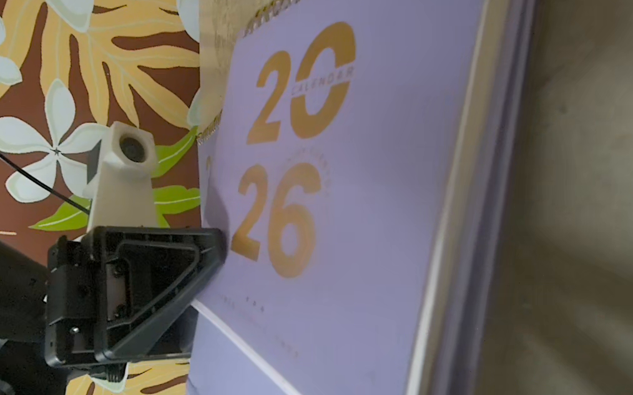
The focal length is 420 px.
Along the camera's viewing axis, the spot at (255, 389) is 16.6cm out.
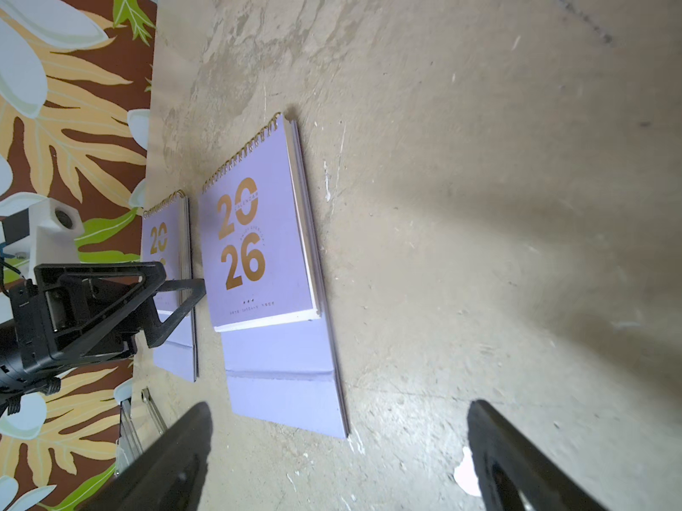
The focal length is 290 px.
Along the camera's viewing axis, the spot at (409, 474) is 15.9cm out.
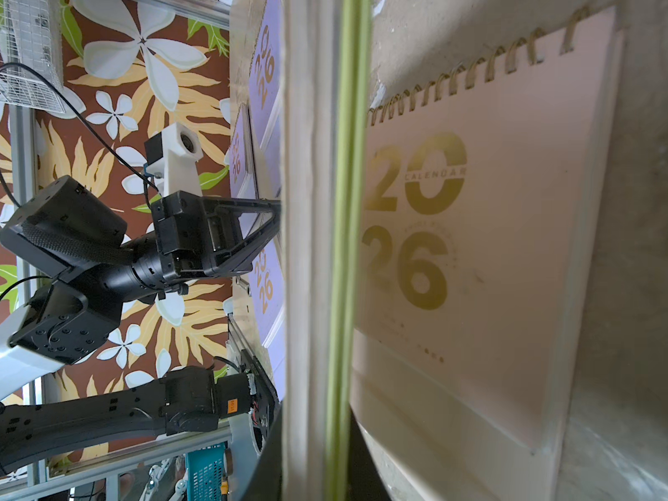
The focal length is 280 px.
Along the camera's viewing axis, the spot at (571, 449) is 11.2cm out.
